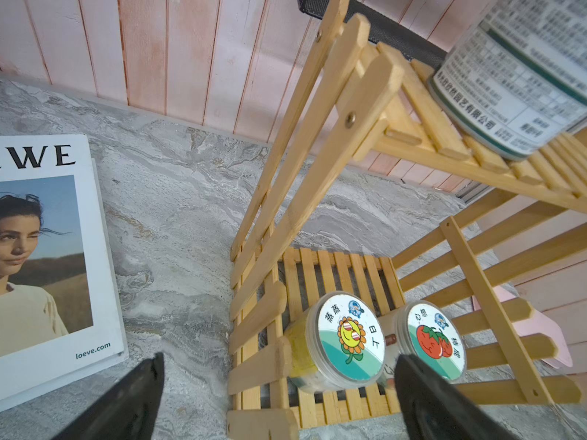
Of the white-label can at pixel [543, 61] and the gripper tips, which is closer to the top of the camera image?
the white-label can at pixel [543, 61]

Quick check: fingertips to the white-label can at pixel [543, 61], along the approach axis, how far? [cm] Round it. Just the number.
6

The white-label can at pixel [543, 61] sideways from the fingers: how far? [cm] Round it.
right: 11

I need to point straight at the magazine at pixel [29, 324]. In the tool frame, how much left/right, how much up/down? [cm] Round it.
left: 21; down: 8

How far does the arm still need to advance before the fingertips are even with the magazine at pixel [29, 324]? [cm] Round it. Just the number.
9

